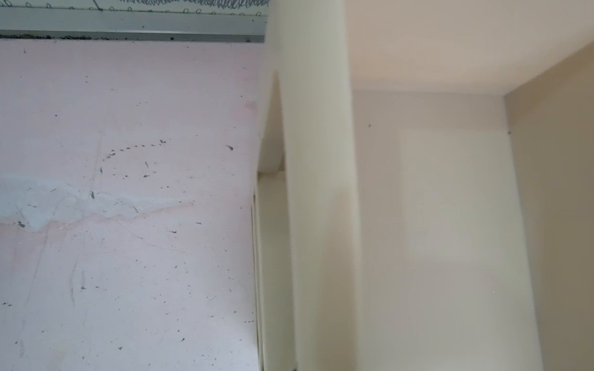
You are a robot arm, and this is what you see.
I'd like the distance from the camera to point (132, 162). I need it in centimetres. around 31.8 centimetres
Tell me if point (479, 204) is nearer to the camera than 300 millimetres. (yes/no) yes
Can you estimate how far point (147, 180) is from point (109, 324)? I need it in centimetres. around 12.3 centimetres
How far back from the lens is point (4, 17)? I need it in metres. around 0.333 metres
